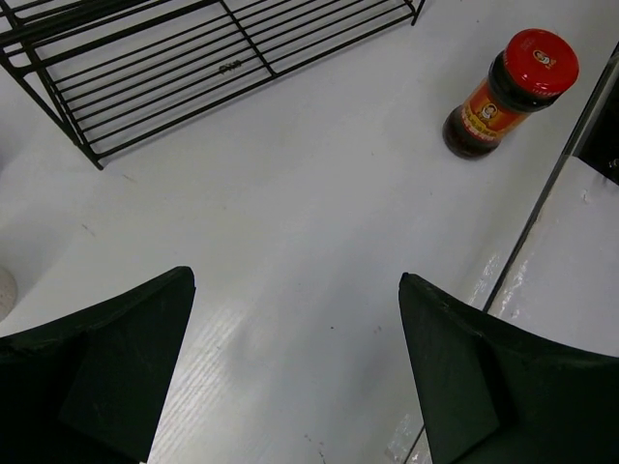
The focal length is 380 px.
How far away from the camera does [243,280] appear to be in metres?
0.375

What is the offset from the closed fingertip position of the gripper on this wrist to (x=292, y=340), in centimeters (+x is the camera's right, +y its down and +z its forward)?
(-1.0, 8.4, 21.5)

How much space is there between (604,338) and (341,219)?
1.013ft

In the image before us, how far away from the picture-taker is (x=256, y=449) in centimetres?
33.4

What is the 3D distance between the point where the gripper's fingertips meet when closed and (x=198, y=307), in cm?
24.1

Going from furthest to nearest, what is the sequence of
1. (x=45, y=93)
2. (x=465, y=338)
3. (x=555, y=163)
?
(x=555, y=163)
(x=45, y=93)
(x=465, y=338)

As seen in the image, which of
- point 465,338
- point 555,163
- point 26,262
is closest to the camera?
point 465,338

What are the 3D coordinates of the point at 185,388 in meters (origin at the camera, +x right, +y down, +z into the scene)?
(-0.112, 0.138, 0.341)

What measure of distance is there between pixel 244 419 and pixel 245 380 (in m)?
0.033

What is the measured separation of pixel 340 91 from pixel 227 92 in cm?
13.2

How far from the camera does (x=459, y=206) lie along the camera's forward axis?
0.428 metres

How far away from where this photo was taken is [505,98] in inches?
13.59

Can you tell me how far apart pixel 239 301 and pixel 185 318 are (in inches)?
9.00

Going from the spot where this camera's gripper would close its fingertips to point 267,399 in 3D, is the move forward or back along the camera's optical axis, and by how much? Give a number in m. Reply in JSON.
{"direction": "forward", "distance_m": 0.198}

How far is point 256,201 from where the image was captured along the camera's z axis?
1.312ft

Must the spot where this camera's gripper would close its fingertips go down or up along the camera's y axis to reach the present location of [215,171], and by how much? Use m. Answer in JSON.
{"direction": "up", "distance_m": 0.085}

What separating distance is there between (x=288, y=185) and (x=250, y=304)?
0.133 meters

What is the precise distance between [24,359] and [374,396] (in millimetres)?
342

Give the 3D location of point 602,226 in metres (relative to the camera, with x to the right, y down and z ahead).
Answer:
(0.342, -0.010, 0.439)

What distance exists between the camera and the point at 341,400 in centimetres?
35.5

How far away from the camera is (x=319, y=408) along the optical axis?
1.149 ft

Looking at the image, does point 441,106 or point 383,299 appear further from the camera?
point 441,106

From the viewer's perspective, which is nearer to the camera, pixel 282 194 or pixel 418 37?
pixel 282 194

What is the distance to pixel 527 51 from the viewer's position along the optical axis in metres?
0.327

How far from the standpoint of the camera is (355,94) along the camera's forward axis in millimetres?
453

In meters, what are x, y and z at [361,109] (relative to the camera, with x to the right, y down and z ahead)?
(0.061, -0.149, 0.448)

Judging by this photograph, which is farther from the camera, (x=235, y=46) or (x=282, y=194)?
(x=235, y=46)
